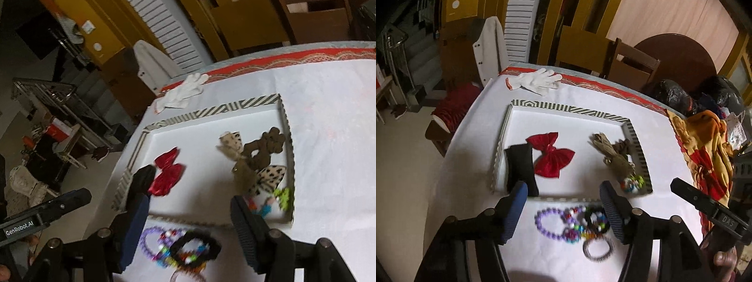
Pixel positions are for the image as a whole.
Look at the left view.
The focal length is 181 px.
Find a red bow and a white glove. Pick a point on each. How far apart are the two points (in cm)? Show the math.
Red bow: at (166, 175), depth ≈ 33.0 cm
White glove: at (181, 92), depth ≈ 52.7 cm
Offset in the image plane ≈ 22.6 cm
Depth offset = 52.7 − 33.0 = 19.7 cm
Straight-line distance = √(offset in the image plane² + depth offset²) = √(22.6² + 19.7²) = 30.0 cm
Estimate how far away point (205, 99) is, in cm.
45.4
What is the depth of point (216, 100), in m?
0.427
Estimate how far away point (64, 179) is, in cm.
281.1
